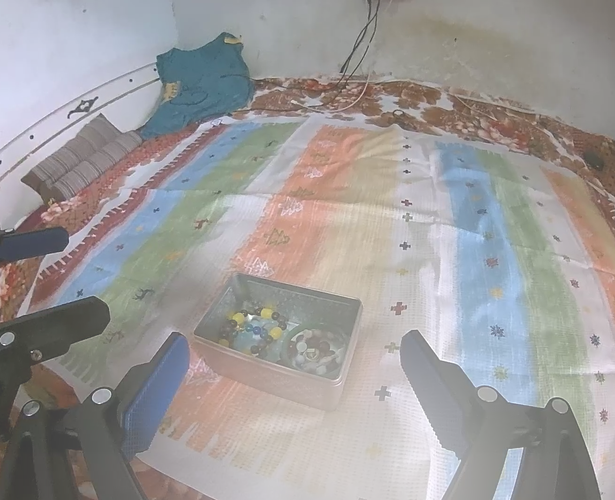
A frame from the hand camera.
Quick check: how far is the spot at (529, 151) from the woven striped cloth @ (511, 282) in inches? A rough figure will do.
25
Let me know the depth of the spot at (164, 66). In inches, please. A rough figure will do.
39
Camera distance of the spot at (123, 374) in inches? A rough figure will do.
10
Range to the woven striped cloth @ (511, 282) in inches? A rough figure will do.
14
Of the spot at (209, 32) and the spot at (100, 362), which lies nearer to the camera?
spot at (100, 362)
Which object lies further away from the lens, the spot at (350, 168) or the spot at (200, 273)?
spot at (350, 168)
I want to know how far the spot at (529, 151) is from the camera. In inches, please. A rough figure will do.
26
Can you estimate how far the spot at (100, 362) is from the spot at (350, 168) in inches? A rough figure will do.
22
